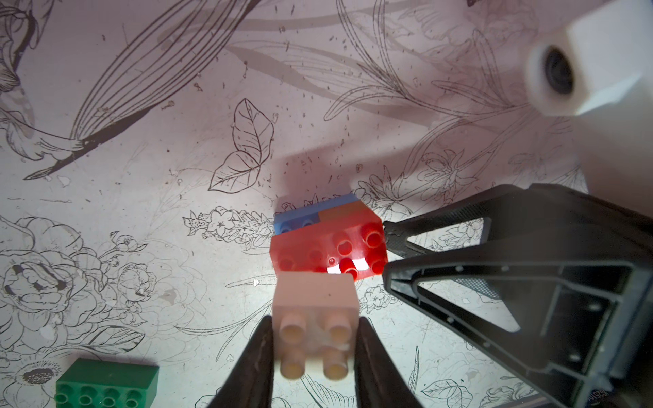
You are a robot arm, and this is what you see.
Operator: camera to pixel (462,140) longer than camera to pixel (331,354)?
(A) No (B) Yes
Robot: (B) Yes
Operator: How far does the camera sit from pixel (138,224)?
(A) 0.103 m (B) 0.169 m (C) 0.063 m
Robot: (B) 0.169 m
Operator: How far apart are pixel (462,140) and pixel (508,47) in real space, point to point?
(A) 0.099 m (B) 0.067 m (C) 0.045 m (D) 0.030 m
Robot: (B) 0.067 m
Operator: Not the pixel distance, the real one: how far is pixel (415,13) from pixel (138,224)?
(A) 0.085 m (B) 0.143 m (C) 0.240 m
Robot: (C) 0.240 m
Operator: In this picture, how far from the camera is pixel (508,47)?
(A) 0.296 m (B) 0.094 m (C) 0.167 m (D) 0.525 m
Robot: (C) 0.167 m
